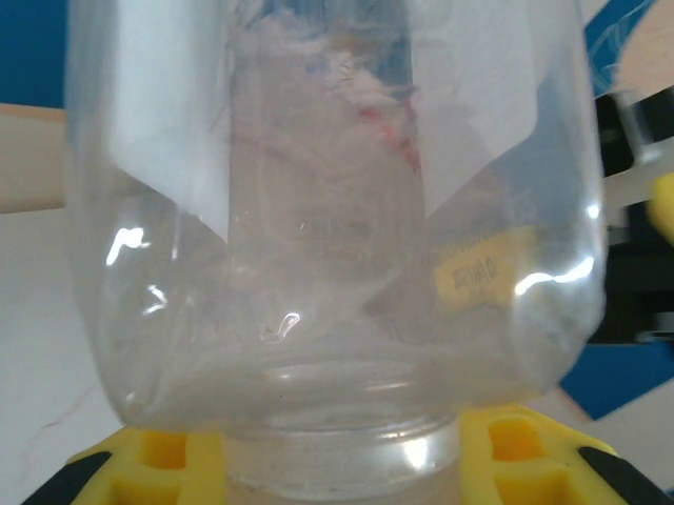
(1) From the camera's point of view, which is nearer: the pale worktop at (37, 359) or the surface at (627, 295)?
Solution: surface at (627, 295)
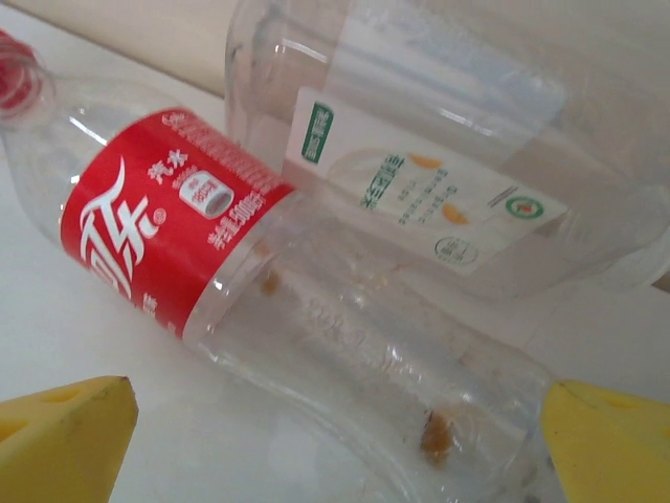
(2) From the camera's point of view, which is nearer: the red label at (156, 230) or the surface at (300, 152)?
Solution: red label at (156, 230)
